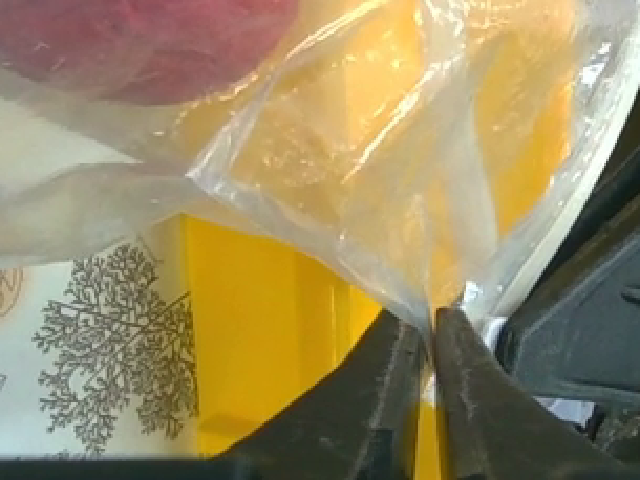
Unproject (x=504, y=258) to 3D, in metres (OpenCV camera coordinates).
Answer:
(0.035, 0.004, 0.152)

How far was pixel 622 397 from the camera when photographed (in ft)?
0.548

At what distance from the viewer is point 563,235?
6.53 inches

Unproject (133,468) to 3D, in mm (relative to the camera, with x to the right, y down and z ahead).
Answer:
(-8, 9, 35)

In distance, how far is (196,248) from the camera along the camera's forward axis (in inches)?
10.33

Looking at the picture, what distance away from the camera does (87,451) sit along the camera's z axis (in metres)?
0.243

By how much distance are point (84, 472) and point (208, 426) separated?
246 millimetres

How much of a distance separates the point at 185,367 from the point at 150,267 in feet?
0.127

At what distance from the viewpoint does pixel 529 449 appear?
81 millimetres

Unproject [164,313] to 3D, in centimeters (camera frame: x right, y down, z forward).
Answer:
(-4.7, 2.2, 26.3)

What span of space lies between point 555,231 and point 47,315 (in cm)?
13.5

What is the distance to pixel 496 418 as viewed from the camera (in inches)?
3.55

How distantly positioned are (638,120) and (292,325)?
4.39 inches

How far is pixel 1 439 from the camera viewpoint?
0.217 m

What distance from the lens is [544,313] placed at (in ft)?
0.491

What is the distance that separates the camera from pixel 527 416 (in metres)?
0.091
